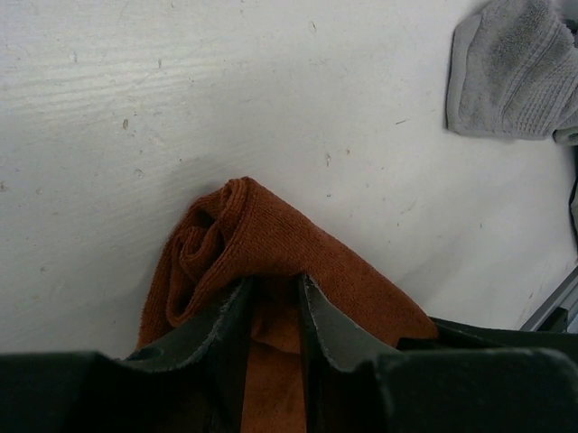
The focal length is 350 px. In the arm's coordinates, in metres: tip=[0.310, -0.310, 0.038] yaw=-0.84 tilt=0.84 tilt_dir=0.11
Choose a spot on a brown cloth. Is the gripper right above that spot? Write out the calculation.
Brown cloth: at (239, 232)
Where the gripper would land: (275, 277)
Gap right in the image ≈ -0.020 m
Gap up in the image ≈ 0.023 m
Image right, in the arm's axes = (cos(yaw), sin(yaw)) = (cos(-0.84), sin(-0.84)) = (0.667, -0.745)
Image up, in the arm's axes = (-sin(yaw), cos(yaw)) = (0.745, 0.667)
Move = gap right × image right + gap up × image up = -0.020 × (0.667, -0.745) + 0.023 × (0.745, 0.667) = (0.004, 0.030) m
New position = tip + move = (0.310, -0.310) + (0.004, 0.030) = (0.314, -0.280) m
Distance to move = √(0.004² + 0.030²) = 0.030 m
Lined up (within 0.02 m)? 0.030 ≥ 0.02, so no
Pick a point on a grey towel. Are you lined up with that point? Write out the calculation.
Grey towel: at (512, 89)
Where the gripper would land: (275, 277)
Gap right in the image ≈ 0.219 m
Gap up in the image ≈ 0.100 m
Image right, in the arm's axes = (cos(yaw), sin(yaw)) = (cos(-0.84), sin(-0.84)) = (0.667, -0.745)
Image up, in the arm's axes = (-sin(yaw), cos(yaw)) = (0.745, 0.667)
Move = gap right × image right + gap up × image up = 0.219 × (0.667, -0.745) + 0.100 × (0.745, 0.667) = (0.221, -0.096) m
New position = tip + move = (0.310, -0.310) + (0.221, -0.096) = (0.531, -0.406) m
Distance to move = √(0.221² + (-0.096)²) = 0.241 m
Lined up (within 0.02 m)? 0.241 ≥ 0.02, so no
